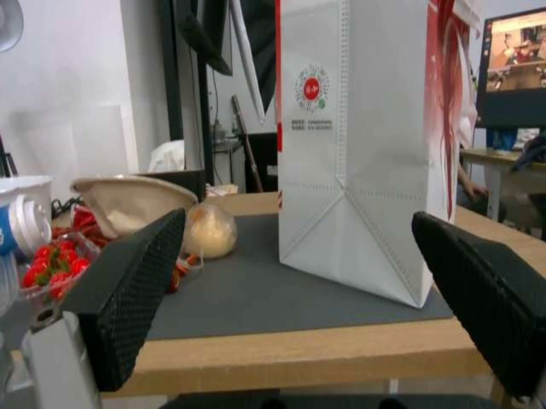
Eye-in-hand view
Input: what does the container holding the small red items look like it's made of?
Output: It looks like clear plastic.
Input: Tell me how far into the scene the round red logo seen at 311,89 sits, measured from the camera. I need it in cm.
Output: Approximately 34 centimeters.
Input: What's the camera's distance to point 137,203, in cm?
Output: Approximately 44 centimeters.
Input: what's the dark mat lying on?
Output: It's lying on a light wooden tabletop.
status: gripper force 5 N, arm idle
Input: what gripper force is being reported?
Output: The reported gripper force is 5 N.
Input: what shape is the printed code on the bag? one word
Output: Round
